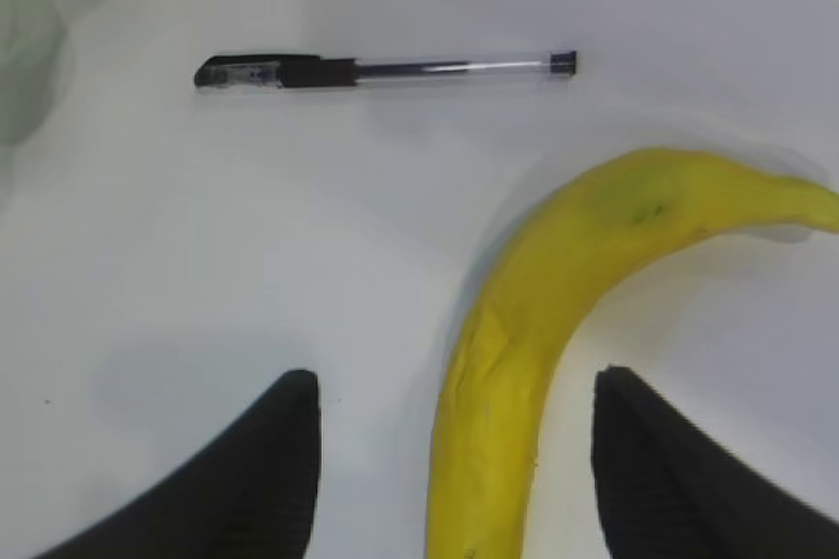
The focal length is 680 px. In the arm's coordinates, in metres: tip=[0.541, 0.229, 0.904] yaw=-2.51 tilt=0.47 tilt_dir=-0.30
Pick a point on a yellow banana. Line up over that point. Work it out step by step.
Yellow banana: at (552, 304)
Spot straight below the gripper: (537, 344)
Offset right in the picture ≈ 0.004 m
Offset up in the picture ≈ 0.013 m
Picture right, in the arm's axes = (cos(yaw), sin(yaw)) = (cos(-2.51), sin(-2.51)) = (-0.807, -0.590)
Picture up, in the arm's axes = (-sin(yaw), cos(yaw)) = (0.590, -0.807)
Move = offset right · picture right + offset up · picture up = 0.004 · (-0.807, -0.590) + 0.013 · (0.590, -0.807) = (0.004, -0.013) m
Goal = tip + move = (0.541, 0.229) + (0.004, -0.013) = (0.545, 0.216) m
Length of the move = √(0.004² + (-0.013)²) = 0.014 m
Lined up already (within 0.02 m)? 0.014 < 0.02, so yes
